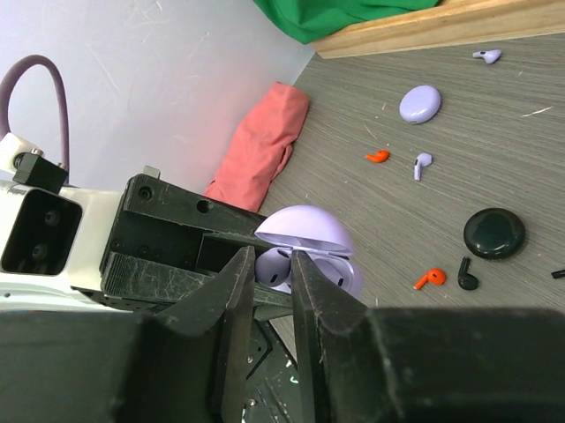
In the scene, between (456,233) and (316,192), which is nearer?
(456,233)

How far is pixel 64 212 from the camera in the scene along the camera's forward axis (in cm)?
18.5

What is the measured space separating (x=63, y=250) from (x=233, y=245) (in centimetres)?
9.4

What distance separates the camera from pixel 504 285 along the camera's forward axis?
301 millimetres

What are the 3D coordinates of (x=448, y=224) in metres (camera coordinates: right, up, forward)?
(0.176, -0.009, 0.356)

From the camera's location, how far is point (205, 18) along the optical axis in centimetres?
60.3

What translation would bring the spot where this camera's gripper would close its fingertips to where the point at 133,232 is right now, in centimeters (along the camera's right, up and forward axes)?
(-7.9, 0.8, 4.5)

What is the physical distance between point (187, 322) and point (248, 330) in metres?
0.062

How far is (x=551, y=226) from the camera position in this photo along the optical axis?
293 mm

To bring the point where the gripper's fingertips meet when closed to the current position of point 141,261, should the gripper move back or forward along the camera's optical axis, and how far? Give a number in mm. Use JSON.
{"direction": "forward", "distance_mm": 33}

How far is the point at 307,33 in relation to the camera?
0.543 metres

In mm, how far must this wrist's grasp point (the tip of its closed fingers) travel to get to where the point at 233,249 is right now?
72

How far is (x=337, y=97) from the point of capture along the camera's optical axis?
1.838 ft

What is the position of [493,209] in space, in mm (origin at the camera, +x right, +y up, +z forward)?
(198, 6, 314)

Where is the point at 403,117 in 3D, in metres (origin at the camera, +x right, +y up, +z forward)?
(0.157, 0.122, 0.431)

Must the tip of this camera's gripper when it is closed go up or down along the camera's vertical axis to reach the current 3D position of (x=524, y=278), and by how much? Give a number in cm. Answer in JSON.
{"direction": "down", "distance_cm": 3.6}

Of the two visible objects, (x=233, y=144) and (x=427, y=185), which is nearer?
(x=427, y=185)

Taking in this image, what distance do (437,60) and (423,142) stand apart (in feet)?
0.402

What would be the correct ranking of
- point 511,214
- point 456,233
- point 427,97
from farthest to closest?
1. point 427,97
2. point 456,233
3. point 511,214

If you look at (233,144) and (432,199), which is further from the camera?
(233,144)

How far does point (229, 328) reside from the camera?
3.25 inches

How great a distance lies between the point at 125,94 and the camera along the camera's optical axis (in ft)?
1.989

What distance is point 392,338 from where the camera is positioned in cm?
3.3

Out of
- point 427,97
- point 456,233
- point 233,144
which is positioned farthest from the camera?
point 233,144

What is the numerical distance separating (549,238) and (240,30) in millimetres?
584

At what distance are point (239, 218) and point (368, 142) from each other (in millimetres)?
339

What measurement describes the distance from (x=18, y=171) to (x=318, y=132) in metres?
0.449
